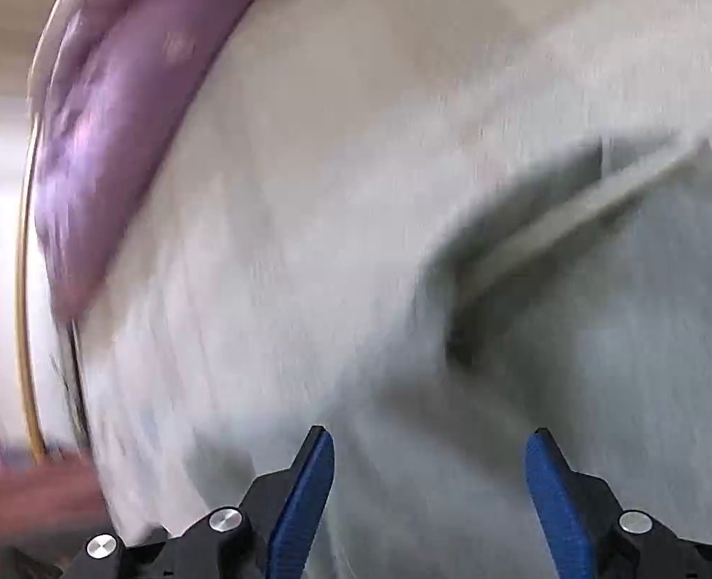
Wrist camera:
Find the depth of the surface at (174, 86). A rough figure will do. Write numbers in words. Four hundred fifty-nine millimetres.
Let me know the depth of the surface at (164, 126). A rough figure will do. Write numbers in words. Four hundred ninety-two millimetres.
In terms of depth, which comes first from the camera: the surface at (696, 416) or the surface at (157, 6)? The surface at (696, 416).
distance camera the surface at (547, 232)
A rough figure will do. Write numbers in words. Two hundred eight millimetres.
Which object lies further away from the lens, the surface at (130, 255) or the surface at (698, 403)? The surface at (130, 255).
